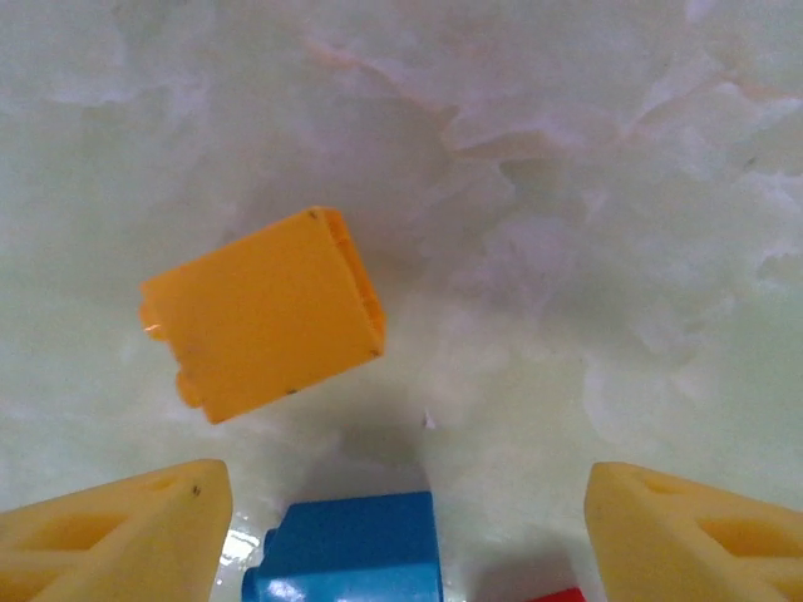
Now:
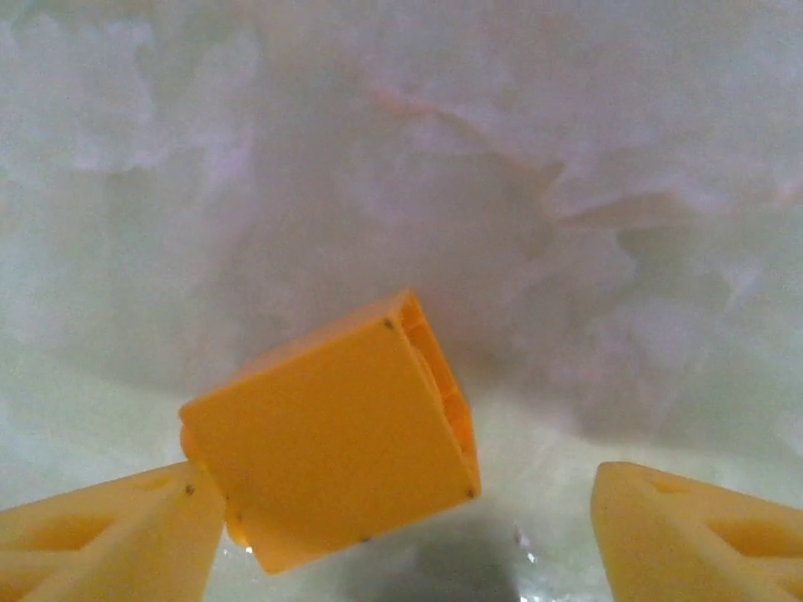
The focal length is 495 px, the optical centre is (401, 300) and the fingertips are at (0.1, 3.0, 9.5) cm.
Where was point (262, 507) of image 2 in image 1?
[208, 367]
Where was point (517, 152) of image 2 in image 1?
[422, 98]
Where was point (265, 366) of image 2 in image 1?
[212, 252]
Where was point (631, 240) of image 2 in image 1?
[511, 169]
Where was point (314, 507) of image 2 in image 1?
[249, 361]
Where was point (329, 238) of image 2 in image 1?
[270, 165]
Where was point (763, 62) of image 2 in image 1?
[607, 36]
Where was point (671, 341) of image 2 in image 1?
[544, 250]
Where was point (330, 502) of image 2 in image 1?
[262, 356]
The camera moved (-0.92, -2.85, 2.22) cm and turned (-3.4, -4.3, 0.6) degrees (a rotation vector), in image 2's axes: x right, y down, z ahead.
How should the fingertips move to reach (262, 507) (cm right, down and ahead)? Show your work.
In image 1: (208, 367)
Lens distortion: small
With the camera's turn undone = (208, 367) rotated by (3.4, 4.3, -0.6) degrees = (251, 338)
Disparity in y = 338 − 507 = -169 px
Pixels from centre = 338 − 300 = 38 px
Depth = (focal length × move down − pixels from centre × move ahead) / disparity = (495 × (-2.85) − 38 × 2.22) / (-169) = (-1410.75 − 84.36) / (-169) = -1495.11 / (-169) = 8.8 cm
Right of the camera = (x − centre x) × depth / focal length = (262 − 401) × 8.8 / 495 = -2.5 cm
Down from the camera = (y − centre y) × depth / focal length = (507 − 300) × 8.8 / 495 = 3.7 cm
Offset = (right, down, depth) − fingertips = (-2.5, 3.7, 8.8) − (0.1, 3.0, 9.5) = (-2.6, 0.7, -0.7) cm
Is that point where the fingertips would close? maybe
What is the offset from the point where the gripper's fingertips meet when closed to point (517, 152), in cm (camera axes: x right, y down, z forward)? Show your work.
In image 1: (422, 98)
Lens distortion: small
With the camera's turn undone = (422, 98) rotated by (3.4, 4.3, -0.6) degrees = (458, 61)
Disparity in y = 61 − 152 = -91 px
Pixels from centre = 61 − 300 = -239 px
Depth = (focal length × move down − pixels from centre × move ahead) / disparity = (495 × (-2.85) − (-239) × 2.22) / (-91) = (-1410.75 − (-530.58)) / (-91) = -880.17 / (-91) = 9.7 cm
Right of the camera = (x − centre x) × depth / focal length = (517 − 401) × 9.7 / 495 = 2.3 cm
Down from the camera = (y − centre y) × depth / focal length = (152 − 300) × 9.7 / 495 = -2.9 cm
Offset = (right, down, depth) − fingertips = (2.3, -2.9, 9.7) − (0.1, 3.0, 9.5) = (2.2, -5.9, 0.2) cm
Is that point where the fingertips would close? no
